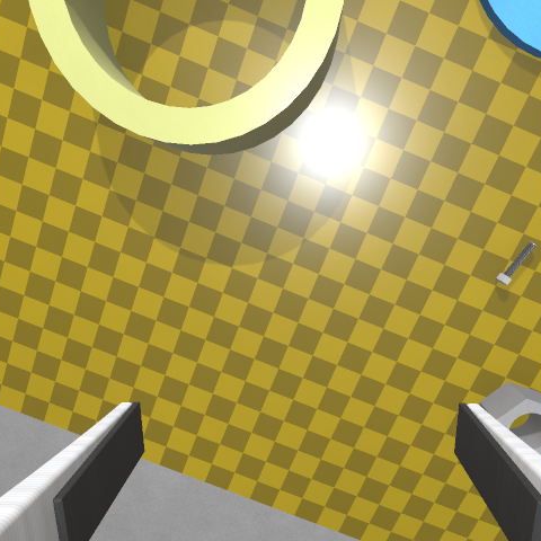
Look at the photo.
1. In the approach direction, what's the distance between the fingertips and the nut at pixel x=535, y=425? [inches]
1.8
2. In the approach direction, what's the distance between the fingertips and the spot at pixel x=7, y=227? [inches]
2.3
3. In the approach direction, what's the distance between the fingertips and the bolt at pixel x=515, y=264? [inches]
1.9
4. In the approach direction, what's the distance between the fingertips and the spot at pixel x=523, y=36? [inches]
1.9
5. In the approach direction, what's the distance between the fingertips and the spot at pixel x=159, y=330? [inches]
2.3
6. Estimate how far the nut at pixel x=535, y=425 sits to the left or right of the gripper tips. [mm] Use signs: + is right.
+101
